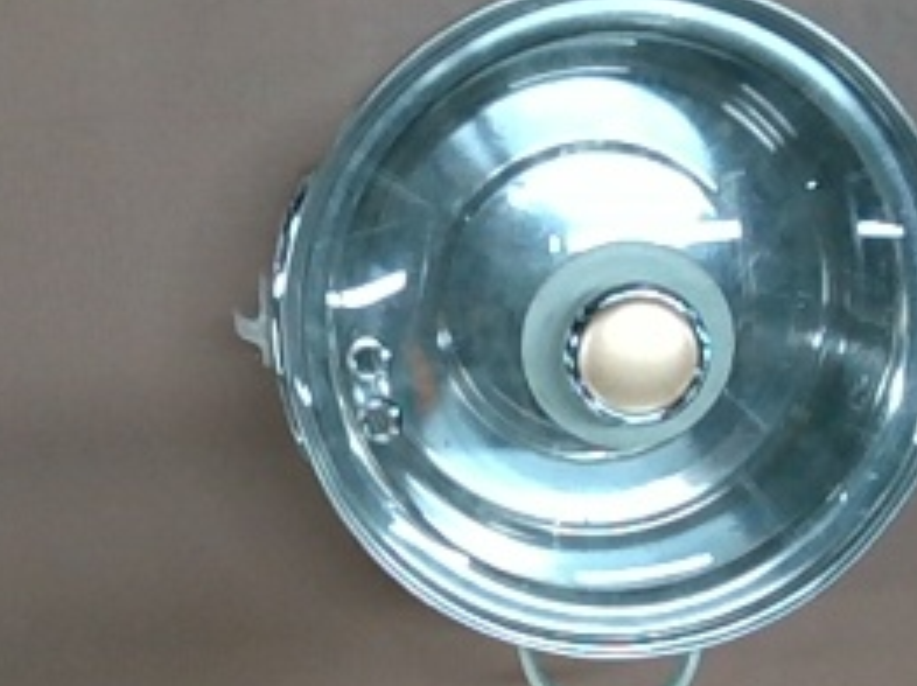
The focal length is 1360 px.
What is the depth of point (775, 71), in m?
0.47
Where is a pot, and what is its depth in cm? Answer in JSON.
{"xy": [607, 330], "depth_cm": 42.5}
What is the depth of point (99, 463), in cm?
62.7
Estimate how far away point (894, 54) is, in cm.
58.1
